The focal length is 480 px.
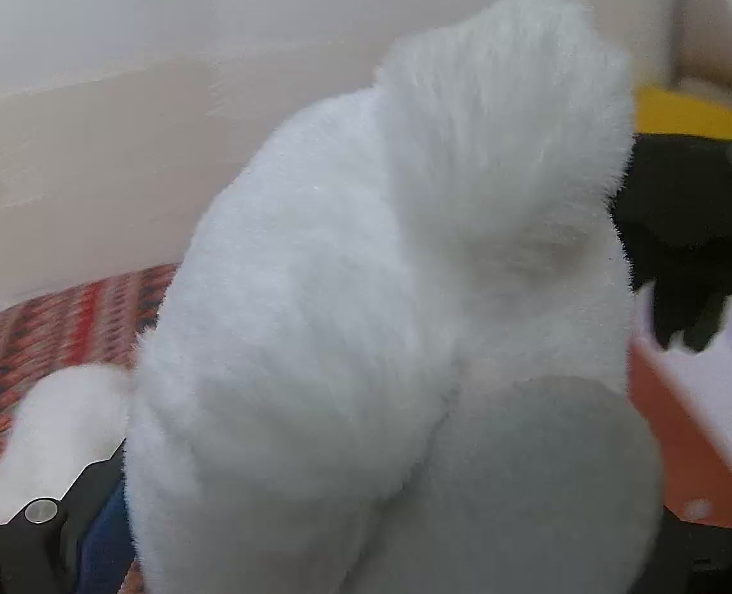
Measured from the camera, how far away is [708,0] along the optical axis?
665 millimetres

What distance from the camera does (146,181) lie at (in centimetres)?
68.6

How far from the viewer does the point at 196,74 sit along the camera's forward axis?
0.62 meters

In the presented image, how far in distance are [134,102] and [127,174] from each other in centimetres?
11.8

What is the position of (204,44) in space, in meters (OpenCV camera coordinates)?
(-0.239, -0.373, 0.603)

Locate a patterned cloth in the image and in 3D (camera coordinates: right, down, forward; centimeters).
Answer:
(49, 332), at (-44.5, 5.5, 56.0)

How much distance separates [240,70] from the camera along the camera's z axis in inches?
25.37

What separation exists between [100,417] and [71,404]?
0.03 meters

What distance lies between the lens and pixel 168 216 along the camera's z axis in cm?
73.0

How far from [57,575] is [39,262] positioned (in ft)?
2.71

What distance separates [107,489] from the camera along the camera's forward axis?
0.229 feet

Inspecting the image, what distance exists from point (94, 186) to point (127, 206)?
0.215 ft

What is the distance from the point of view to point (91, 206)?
0.67 meters

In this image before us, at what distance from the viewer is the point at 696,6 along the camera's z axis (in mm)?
703

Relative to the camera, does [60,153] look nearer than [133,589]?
No

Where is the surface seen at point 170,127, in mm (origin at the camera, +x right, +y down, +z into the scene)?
(-301, -261, 654)

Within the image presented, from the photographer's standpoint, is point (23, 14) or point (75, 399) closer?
point (75, 399)

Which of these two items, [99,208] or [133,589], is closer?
[133,589]

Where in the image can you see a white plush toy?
(387, 332)
